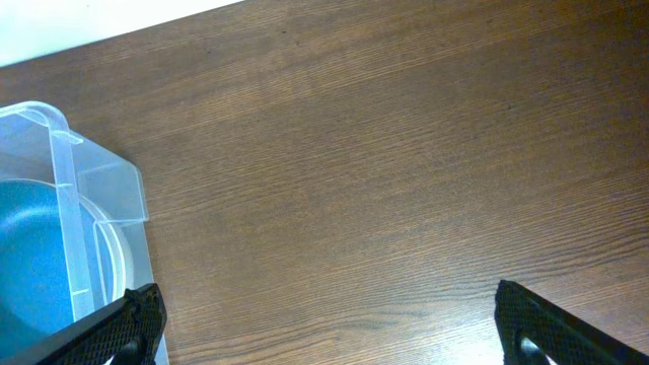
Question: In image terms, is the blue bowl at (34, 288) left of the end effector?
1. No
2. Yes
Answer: 2.

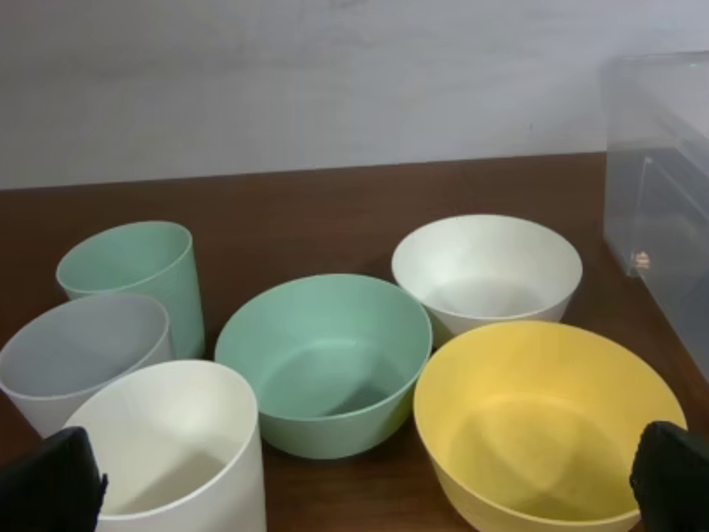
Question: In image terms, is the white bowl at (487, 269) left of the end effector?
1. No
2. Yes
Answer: 1.

